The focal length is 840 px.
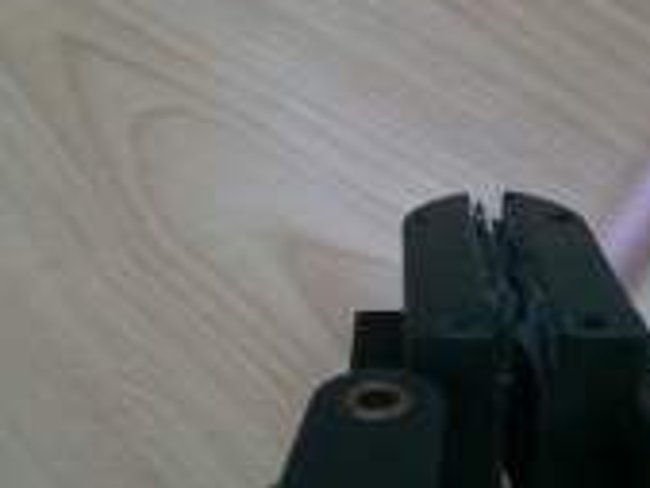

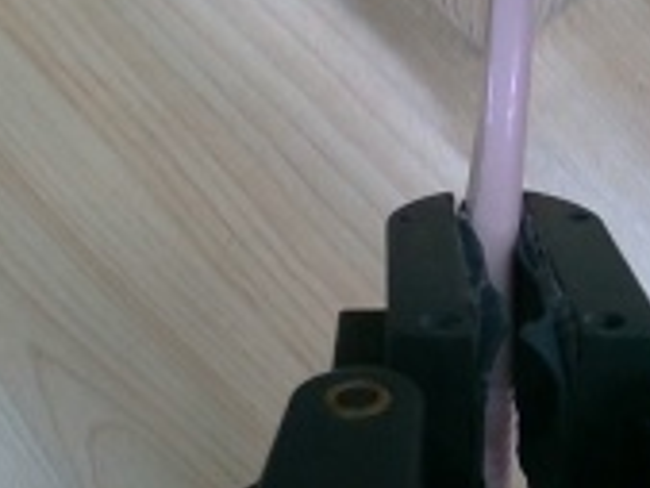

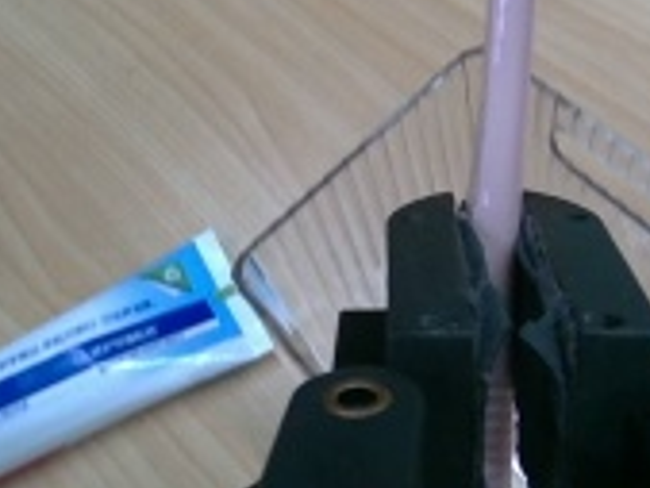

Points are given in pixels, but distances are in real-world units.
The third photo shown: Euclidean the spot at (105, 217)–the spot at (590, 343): 311 mm
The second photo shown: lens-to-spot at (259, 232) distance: 253 mm
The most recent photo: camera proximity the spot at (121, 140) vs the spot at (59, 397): the spot at (59, 397)
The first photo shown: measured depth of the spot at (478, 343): 75 mm
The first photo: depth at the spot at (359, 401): 72 mm
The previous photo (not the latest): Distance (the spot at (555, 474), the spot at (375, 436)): 21 mm
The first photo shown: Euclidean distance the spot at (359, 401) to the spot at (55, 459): 88 mm
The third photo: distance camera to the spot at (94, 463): 307 mm
